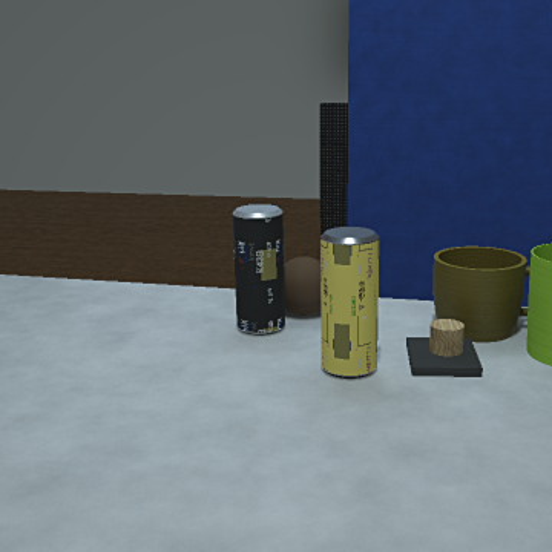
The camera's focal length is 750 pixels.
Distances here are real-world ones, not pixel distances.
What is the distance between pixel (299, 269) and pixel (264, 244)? 76mm
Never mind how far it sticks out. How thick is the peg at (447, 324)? 32mm
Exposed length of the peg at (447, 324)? 26mm
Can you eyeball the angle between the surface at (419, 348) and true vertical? 90 deg
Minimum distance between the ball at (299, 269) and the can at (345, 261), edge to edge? 105mm
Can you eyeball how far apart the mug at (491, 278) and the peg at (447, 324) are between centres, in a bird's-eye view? 94mm
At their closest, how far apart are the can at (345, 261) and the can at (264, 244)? 90mm
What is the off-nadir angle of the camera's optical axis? 73 deg
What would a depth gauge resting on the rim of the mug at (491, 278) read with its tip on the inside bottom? 72mm
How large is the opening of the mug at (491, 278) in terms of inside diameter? 85mm
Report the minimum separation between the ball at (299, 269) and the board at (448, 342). 115mm
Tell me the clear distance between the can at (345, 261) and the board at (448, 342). 32mm
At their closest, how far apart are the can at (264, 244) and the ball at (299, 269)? 7mm
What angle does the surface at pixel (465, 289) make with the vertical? 1 deg
